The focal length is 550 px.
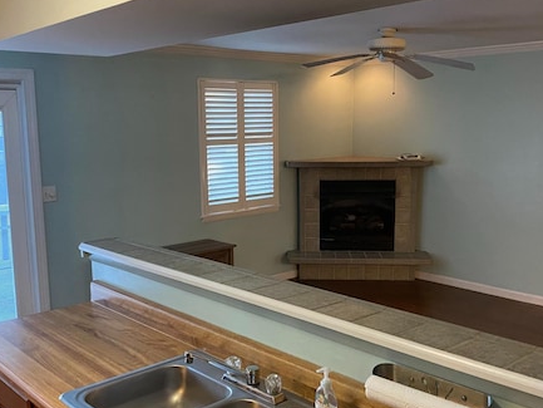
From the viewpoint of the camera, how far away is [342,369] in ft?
5.62

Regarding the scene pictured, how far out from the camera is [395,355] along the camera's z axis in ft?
5.17

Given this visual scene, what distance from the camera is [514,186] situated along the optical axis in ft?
17.9

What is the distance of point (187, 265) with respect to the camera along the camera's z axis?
2.39 m

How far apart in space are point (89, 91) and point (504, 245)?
4183mm

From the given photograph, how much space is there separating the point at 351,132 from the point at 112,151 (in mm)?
3232

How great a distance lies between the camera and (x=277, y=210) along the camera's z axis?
611 cm

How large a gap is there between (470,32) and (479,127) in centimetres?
143

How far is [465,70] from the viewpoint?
5.73 meters

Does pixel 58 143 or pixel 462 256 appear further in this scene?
pixel 462 256

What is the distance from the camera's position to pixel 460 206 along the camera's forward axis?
5.90 m

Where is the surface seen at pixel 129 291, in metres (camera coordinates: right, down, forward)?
(-0.69, 0.43, 2.68)

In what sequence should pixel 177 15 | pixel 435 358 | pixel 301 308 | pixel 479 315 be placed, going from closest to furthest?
pixel 435 358 < pixel 301 308 < pixel 177 15 < pixel 479 315

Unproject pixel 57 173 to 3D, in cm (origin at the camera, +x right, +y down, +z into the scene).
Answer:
(-166, -23, 428)

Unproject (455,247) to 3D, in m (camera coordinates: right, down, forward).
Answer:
(2.00, 0.48, 5.97)

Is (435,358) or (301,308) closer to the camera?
(435,358)

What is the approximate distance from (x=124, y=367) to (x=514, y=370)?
1328 millimetres

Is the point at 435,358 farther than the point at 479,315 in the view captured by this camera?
No

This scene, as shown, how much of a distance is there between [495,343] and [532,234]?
4300 millimetres

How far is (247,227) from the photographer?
581 cm

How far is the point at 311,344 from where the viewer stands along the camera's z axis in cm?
181

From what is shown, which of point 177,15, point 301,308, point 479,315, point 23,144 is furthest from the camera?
point 479,315

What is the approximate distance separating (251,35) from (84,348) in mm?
3019
